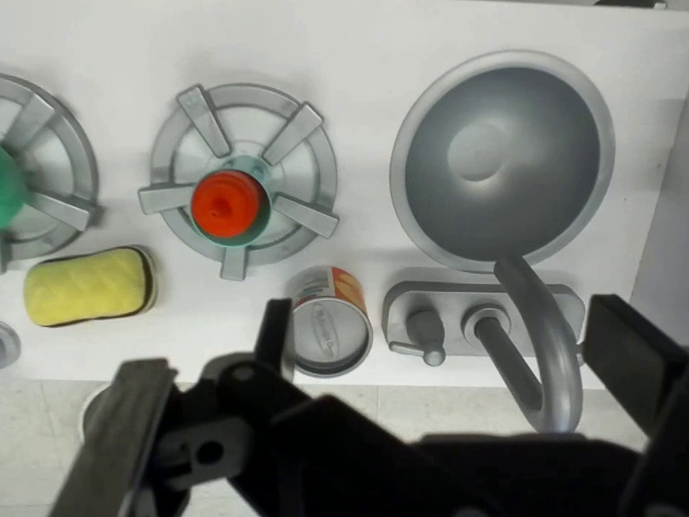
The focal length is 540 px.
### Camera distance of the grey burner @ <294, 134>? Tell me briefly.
I'd say 16 inches.

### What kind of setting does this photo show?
A toy kitchen counter

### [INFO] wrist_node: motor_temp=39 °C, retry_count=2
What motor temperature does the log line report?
The log line reports a motor temperature of 39 °C.

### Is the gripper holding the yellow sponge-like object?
No, the yellow sponge-like object is lying free of the gripper.

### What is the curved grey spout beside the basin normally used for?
Running water into a sink

